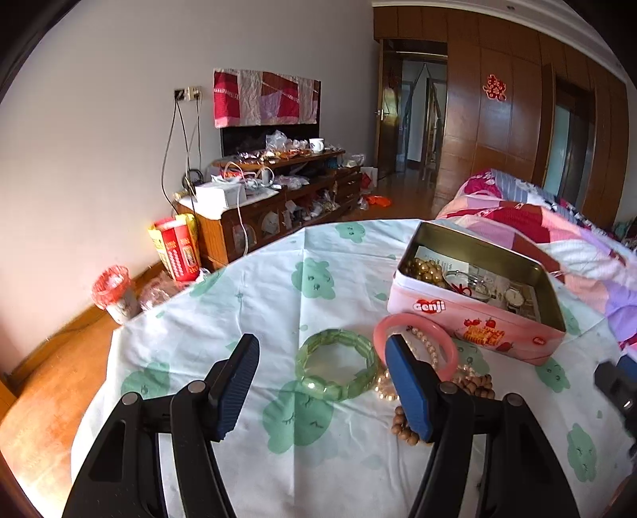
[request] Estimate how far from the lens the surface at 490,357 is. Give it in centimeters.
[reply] 18.4 centimeters
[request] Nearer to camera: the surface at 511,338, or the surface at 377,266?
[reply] the surface at 511,338
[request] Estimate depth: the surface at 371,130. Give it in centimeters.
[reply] 260.9 centimeters
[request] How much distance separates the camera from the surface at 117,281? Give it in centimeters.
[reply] 86.0 centimeters
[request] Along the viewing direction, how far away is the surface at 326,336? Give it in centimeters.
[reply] 19.7 centimeters
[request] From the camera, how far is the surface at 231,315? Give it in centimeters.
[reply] 21.7 centimeters
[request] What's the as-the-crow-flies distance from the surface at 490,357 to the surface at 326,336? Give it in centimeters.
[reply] 16.1 centimeters
